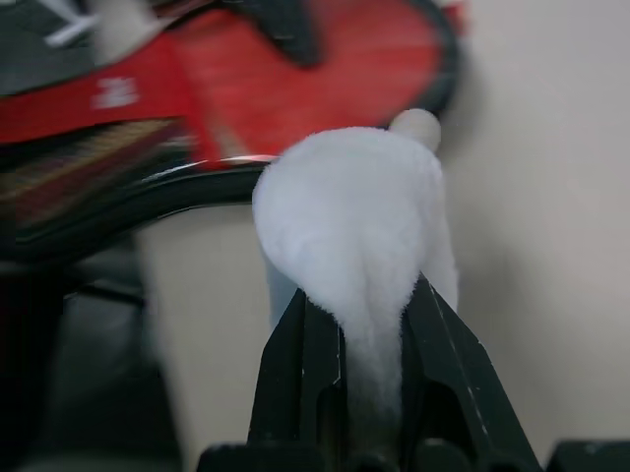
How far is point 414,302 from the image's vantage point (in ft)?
0.227

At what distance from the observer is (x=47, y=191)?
0.195 metres

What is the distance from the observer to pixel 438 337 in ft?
0.210

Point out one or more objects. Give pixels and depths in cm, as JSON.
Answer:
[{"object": "whitish fluffy wad", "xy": [344, 197], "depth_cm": 7.4}]

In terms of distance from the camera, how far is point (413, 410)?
0.063 metres

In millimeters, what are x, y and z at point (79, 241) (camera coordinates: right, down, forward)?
(-117, 2, 191)

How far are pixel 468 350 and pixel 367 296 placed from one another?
1.9cm

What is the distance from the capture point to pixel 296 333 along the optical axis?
0.216ft

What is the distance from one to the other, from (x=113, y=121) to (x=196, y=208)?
0.220 ft

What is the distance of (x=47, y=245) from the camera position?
189 mm

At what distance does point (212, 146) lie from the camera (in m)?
0.198

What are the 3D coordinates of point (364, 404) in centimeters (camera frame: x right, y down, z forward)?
(0.9, 2.9, 6.5)

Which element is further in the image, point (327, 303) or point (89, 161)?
point (89, 161)

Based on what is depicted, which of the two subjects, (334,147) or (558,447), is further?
(334,147)

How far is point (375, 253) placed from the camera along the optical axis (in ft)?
0.225

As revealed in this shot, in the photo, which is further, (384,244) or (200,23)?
(200,23)

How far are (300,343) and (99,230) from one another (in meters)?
0.165
